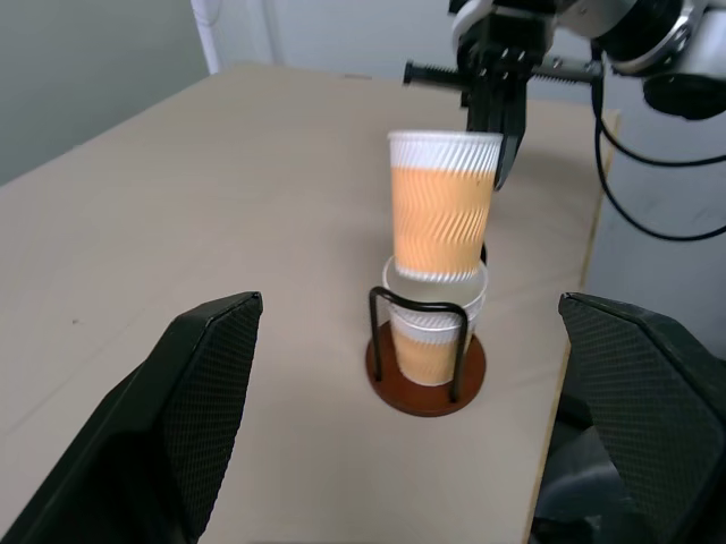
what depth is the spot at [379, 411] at 0.364 m.
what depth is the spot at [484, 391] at 0.369 m.
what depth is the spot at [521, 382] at 0.372 m.
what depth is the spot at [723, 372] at 0.065 m.
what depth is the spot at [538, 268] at 0.460 m.
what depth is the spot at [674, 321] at 0.076 m.
